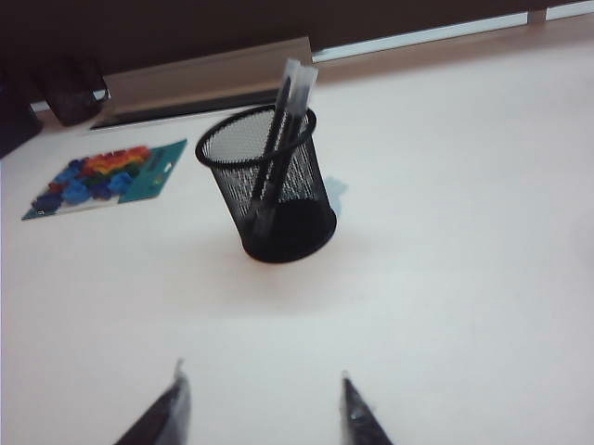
Q1. Tell me the distance between the camera and pixel (473, 122). In inches, please. Answer in JSON.
A1. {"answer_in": 17.1}

Q2. Who is nearer to the camera, pixel (6, 426) or pixel (2, 77)? Answer in JSON.
A2. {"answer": "pixel (6, 426)"}

Q3. how far pixel (6, 426) from pixel (549, 112)
In inches, please. Answer in JSON.
A3. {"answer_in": 20.4}

Q4. Find the real distance, not the image one, between pixel (377, 149) and pixel (2, 77). In inches, please. Answer in JSON.
A4. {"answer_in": 28.9}

